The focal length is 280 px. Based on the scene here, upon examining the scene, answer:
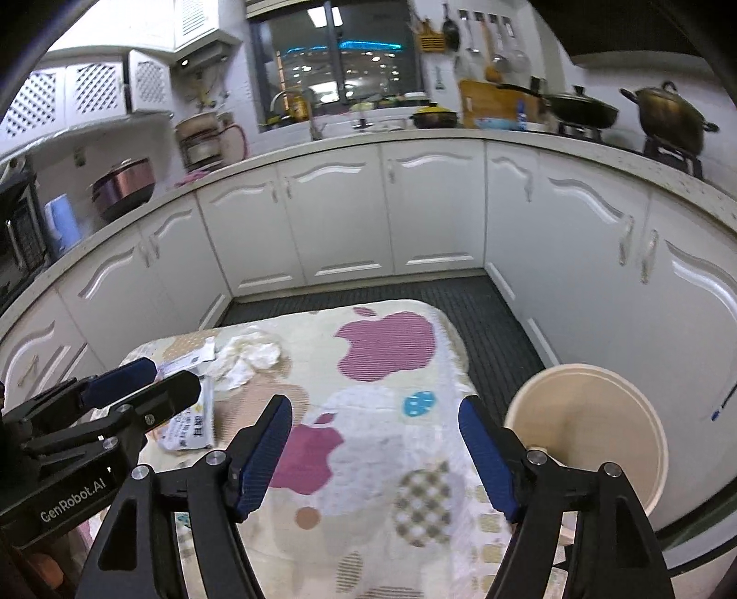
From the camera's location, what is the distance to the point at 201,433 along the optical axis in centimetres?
24.9

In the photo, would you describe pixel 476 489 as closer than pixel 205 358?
Yes

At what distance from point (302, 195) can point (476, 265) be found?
0.922 m

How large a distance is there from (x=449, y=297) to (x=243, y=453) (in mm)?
1307

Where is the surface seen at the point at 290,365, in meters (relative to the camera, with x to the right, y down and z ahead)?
(-0.101, 0.048, 0.346)

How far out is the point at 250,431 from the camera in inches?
3.50

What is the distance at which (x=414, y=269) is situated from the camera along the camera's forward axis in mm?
1405

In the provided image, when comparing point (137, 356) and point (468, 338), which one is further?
point (468, 338)

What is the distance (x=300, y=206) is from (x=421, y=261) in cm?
64.5

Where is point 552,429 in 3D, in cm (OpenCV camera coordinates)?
(33.0, 18.5, 41.5)

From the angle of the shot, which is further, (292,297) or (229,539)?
(292,297)

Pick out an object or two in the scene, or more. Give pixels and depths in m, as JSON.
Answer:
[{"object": "crumpled white tissue", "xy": [249, 357], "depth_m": 0.336}, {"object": "flat printed packet", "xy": [191, 422], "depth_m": 0.256}, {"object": "beige trash bin", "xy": [585, 415], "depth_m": 0.367}]

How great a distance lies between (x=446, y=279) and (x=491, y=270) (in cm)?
25.7

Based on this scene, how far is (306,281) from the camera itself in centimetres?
145.1

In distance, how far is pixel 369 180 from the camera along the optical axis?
1128mm

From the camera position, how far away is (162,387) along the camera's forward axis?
108 mm

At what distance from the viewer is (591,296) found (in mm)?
540

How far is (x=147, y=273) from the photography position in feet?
2.730
